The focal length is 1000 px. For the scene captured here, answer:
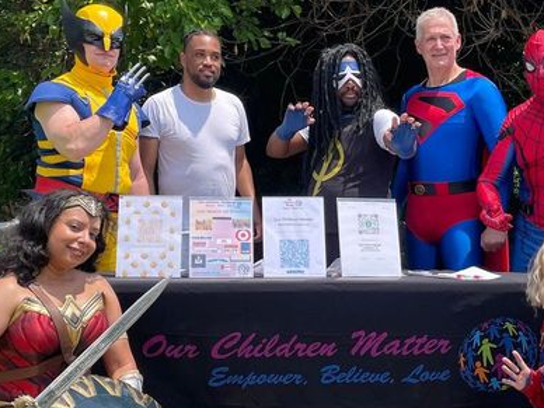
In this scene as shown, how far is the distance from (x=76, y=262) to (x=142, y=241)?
0.46 metres

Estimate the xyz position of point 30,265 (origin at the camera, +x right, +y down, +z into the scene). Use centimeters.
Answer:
(-70, 18, 295)

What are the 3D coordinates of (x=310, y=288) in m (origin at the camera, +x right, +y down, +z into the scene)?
(0.13, 0.29, 3.41)

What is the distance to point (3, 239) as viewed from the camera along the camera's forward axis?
3047 millimetres

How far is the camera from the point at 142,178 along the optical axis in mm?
3718

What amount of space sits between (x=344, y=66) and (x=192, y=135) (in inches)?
26.1

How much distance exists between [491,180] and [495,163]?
67mm

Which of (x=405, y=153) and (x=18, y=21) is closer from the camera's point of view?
(x=405, y=153)

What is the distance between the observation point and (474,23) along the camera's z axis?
6.70 metres

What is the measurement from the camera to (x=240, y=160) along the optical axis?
4069mm

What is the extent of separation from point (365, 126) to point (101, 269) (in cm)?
119

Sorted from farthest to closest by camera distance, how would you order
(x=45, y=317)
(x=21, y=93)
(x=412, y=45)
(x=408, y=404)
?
(x=412, y=45)
(x=21, y=93)
(x=408, y=404)
(x=45, y=317)

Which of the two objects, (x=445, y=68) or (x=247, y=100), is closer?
(x=445, y=68)

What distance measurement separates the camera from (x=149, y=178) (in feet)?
12.7

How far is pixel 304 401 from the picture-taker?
3.49 meters

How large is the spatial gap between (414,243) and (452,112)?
57 cm

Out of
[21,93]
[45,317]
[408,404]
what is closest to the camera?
[45,317]

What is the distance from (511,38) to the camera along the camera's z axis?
6.78 metres

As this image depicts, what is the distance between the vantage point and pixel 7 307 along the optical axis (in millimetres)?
2863

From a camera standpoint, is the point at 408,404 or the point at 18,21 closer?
the point at 408,404

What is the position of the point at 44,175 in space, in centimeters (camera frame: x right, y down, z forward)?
(-79, -10, 352)

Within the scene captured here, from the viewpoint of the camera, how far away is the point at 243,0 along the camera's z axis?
6.16 m

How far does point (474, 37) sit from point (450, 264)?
303 cm
